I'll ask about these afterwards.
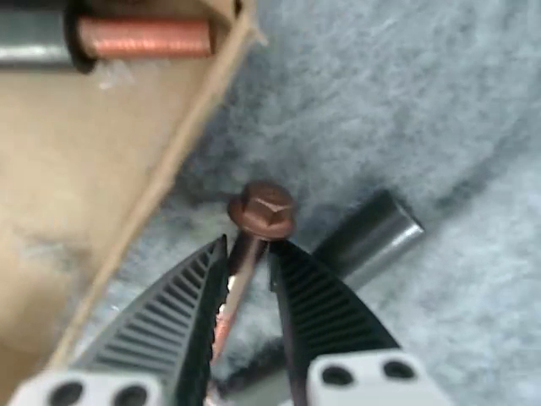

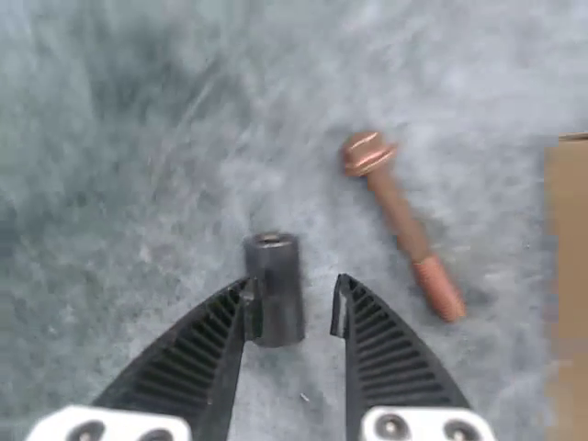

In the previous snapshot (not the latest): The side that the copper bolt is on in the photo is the left.
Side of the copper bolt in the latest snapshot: right.
